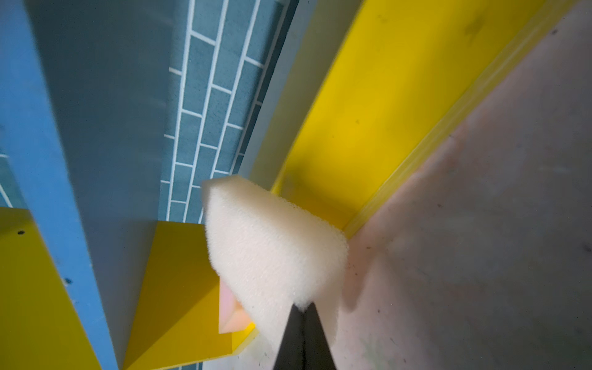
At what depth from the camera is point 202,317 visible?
0.954ft

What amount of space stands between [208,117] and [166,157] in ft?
0.432

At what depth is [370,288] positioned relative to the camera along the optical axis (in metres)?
0.118

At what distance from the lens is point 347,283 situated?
0.134 meters

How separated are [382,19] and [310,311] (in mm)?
152

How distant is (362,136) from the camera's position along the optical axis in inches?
4.88

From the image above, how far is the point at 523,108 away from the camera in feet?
0.242

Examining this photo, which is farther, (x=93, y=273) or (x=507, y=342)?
(x=93, y=273)

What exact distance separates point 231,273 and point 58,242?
7.8 centimetres

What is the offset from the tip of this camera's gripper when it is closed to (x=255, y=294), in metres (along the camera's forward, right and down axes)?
(0.021, -0.024, 0.002)

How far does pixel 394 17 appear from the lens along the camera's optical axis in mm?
114

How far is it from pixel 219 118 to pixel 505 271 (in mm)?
451

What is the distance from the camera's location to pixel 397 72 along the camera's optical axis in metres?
0.108

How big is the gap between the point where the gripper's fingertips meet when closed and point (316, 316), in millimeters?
15

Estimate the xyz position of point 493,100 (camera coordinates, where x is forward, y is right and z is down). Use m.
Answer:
(0.082, 0.075, -0.034)

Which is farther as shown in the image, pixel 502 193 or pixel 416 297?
pixel 416 297

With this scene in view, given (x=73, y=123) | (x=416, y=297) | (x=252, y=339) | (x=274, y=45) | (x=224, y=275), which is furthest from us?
(x=274, y=45)

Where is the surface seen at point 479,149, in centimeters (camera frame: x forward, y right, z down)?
(8.3, 7.1, -1.7)

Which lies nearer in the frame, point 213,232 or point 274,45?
point 213,232

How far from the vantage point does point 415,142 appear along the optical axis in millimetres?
95

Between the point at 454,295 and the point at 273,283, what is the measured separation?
7.8cm

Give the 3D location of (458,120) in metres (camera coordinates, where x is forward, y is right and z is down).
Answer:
(0.089, 0.068, -0.029)

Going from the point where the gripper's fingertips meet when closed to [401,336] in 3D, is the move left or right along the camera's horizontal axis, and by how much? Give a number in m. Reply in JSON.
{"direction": "right", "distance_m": 0.049}

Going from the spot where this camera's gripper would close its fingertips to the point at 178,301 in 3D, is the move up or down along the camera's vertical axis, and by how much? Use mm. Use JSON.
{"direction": "down", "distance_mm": 90}

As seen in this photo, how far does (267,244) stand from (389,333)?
7.4 cm

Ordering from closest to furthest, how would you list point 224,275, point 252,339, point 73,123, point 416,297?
point 73,123 < point 416,297 < point 224,275 < point 252,339

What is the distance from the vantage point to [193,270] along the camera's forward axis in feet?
1.067
